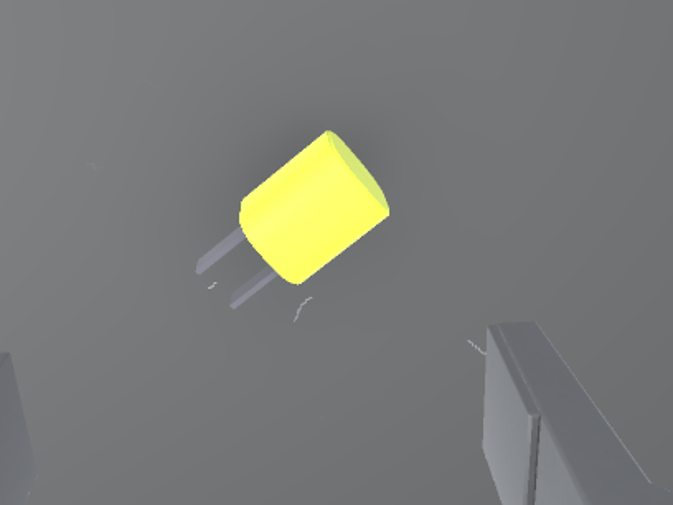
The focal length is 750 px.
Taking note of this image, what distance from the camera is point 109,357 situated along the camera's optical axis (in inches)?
8.32

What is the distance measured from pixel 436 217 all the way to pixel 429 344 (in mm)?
39

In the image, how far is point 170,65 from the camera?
179mm

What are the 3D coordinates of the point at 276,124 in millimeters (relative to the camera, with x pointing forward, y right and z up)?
(187, -15, 32)

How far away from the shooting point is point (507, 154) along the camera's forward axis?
0.19 metres

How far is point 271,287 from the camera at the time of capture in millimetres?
206

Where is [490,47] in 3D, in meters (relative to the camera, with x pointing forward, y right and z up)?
(0.183, 0.038, 0.051)

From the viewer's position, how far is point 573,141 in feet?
0.64

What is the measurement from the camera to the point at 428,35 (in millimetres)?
180

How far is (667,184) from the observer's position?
0.659 feet

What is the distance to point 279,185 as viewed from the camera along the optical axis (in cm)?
17.3
